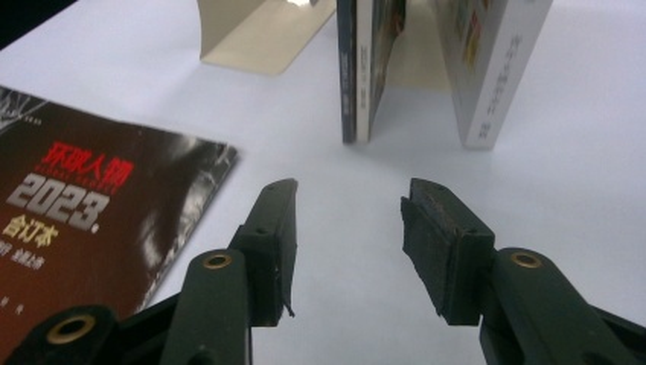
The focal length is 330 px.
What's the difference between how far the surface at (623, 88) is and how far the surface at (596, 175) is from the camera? Roughly 3.2 cm
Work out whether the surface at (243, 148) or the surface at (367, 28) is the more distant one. The surface at (243, 148)
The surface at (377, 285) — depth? Roughly 16.1 cm
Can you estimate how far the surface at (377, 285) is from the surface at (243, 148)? Roughly 12.8 cm
